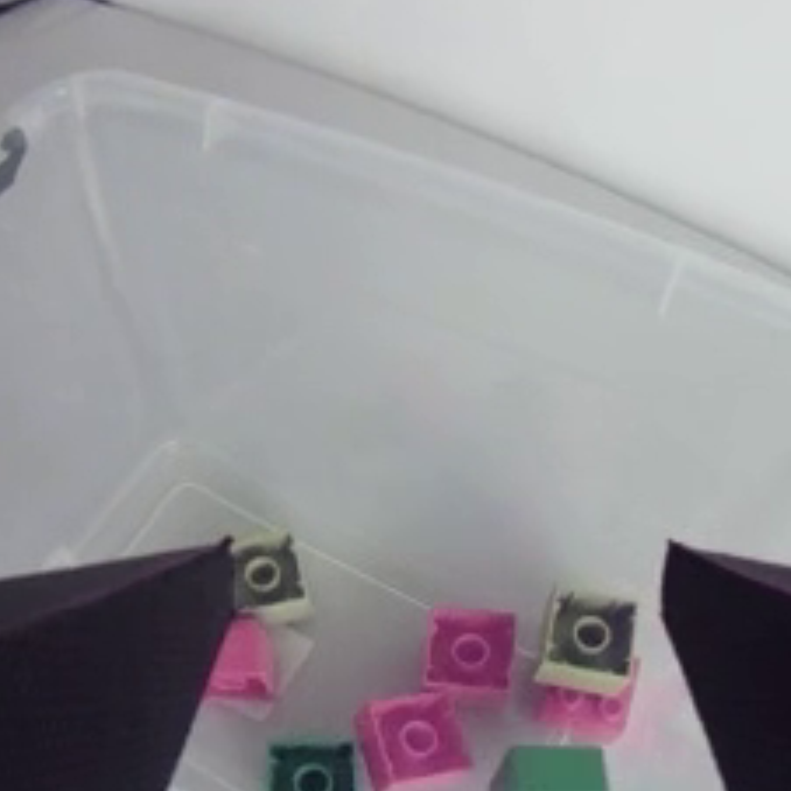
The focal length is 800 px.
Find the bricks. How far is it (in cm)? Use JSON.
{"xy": [467, 656], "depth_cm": 27.5}
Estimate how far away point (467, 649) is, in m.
0.277
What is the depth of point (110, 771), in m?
0.069
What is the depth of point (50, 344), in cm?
27.0
